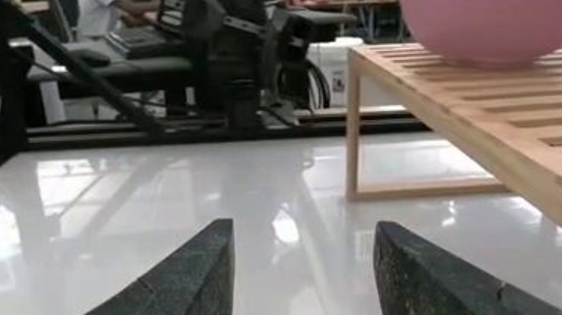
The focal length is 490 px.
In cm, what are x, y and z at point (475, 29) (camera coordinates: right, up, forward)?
(13.7, 9.1, 34.7)

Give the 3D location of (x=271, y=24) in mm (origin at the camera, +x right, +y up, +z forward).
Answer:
(-13, 163, 594)

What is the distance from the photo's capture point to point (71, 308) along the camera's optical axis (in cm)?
38.6

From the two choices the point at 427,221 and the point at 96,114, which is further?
the point at 96,114

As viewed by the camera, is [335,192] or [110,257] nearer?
[110,257]

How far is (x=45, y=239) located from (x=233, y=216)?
0.199 meters

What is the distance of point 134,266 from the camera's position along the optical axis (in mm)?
445

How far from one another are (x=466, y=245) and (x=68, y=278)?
14.69 inches

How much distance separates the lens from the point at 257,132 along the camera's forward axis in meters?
0.785

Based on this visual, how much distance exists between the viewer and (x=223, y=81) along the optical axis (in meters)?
0.742

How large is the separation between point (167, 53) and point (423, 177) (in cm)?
59.3

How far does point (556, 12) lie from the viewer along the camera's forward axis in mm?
332

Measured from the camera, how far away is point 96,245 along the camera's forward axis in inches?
18.99

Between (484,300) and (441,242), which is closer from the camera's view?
(484,300)

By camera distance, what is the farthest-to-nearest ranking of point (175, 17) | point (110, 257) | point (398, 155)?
point (398, 155) > point (175, 17) > point (110, 257)

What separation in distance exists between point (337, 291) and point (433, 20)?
22.7cm

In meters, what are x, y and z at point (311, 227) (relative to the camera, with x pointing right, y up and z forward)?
(0.032, -0.073, 0.509)

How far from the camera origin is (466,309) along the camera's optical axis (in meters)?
0.066

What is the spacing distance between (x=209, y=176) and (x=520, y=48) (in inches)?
16.32

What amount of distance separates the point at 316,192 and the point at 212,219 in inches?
5.31

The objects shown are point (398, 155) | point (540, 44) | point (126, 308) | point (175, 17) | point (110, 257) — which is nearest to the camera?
point (126, 308)

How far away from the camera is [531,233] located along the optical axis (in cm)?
49.3

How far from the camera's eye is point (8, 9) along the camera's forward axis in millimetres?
676
